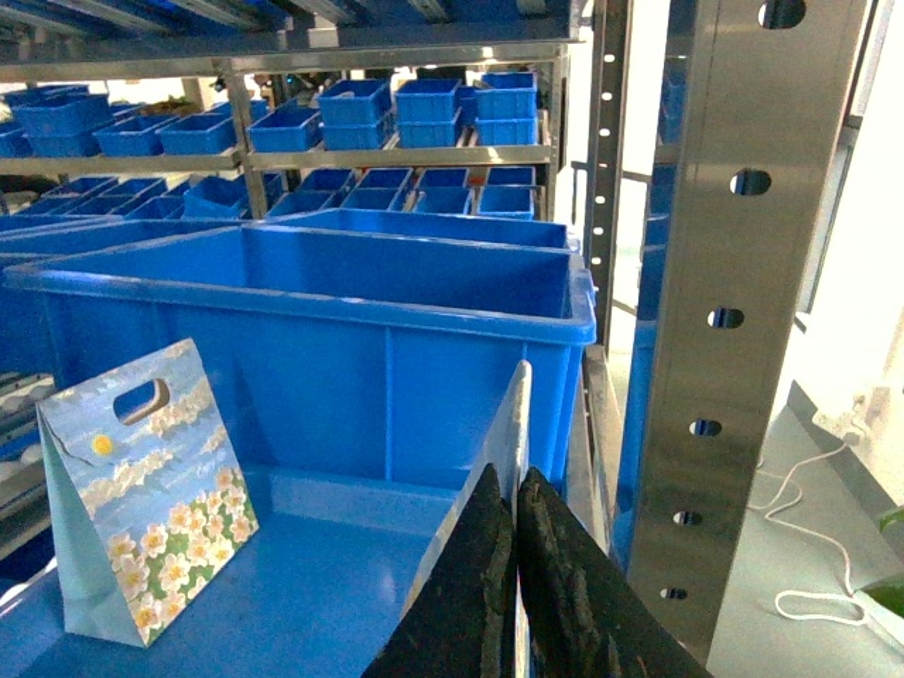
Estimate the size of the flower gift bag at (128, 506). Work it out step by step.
Physical span ≈ 12.3 cm
Edges: (54, 534), (238, 466)
Span in pixels = sqrt((238 - 54)^2 + (534 - 466)^2) = 196 px
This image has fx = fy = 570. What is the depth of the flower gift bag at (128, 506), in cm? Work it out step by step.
Depth = focal length * physical span / span in pixels = 570 * 12.3 / 196 = 35.8 cm
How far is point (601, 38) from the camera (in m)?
0.752
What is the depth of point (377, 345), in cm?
41.7
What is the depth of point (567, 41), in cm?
87.3
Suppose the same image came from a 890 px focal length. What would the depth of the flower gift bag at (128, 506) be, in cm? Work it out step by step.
Depth = focal length * physical span / span in pixels = 890 * 12.3 / 196 = 55.9 cm
